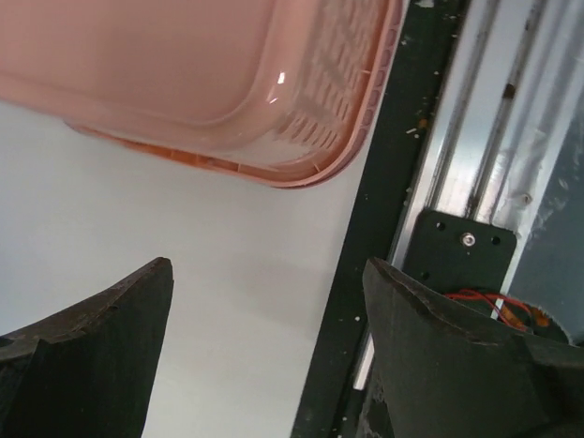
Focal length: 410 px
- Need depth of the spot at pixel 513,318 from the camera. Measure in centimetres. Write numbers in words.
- Thirty-one centimetres.
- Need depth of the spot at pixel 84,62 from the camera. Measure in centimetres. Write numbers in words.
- Seventeen centimetres.
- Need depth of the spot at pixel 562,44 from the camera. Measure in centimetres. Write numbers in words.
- Twenty-nine centimetres.
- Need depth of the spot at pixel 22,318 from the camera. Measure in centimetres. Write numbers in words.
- Forty-one centimetres.
